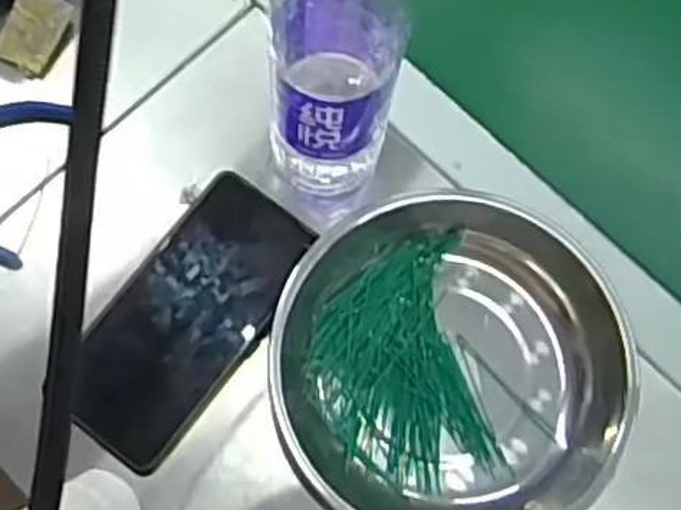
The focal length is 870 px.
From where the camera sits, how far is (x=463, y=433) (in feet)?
1.59

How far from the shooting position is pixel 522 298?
49.9 cm

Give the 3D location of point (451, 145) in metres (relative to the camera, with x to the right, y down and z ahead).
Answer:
(0.068, -0.067, 0.536)

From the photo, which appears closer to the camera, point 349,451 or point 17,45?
point 349,451

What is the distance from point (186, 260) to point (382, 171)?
13.2 cm

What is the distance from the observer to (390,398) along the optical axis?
48.5 cm

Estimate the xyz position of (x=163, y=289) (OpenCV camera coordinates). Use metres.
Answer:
(-0.099, 0.019, 0.481)

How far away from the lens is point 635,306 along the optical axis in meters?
0.51

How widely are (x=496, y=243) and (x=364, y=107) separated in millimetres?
122

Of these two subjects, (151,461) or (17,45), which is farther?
(17,45)

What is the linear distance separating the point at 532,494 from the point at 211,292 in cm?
20.5

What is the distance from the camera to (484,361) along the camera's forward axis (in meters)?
0.49

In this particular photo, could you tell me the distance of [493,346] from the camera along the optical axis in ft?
1.63

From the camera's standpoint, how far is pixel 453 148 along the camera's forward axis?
53.6 centimetres

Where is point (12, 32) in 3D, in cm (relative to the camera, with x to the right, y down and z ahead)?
(-20.3, -13.8, 52.6)

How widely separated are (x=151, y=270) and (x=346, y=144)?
13.3cm

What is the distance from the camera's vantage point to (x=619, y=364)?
0.47 metres

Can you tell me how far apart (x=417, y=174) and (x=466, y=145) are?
0.125 ft

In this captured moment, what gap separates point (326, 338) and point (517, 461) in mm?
124

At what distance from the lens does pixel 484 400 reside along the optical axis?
1.612 feet
